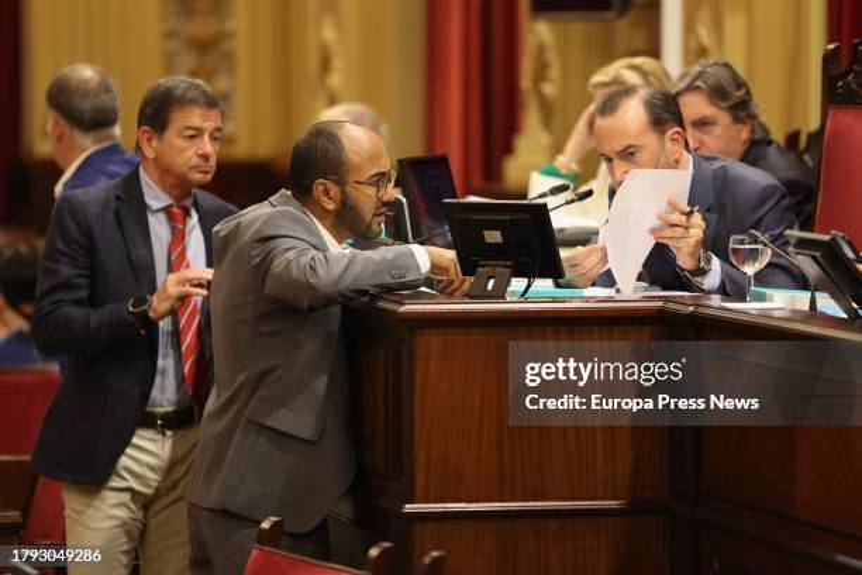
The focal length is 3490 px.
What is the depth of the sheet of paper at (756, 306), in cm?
686.3
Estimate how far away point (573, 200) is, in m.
7.680
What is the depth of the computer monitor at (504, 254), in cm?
707.4
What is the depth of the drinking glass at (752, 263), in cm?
710.9
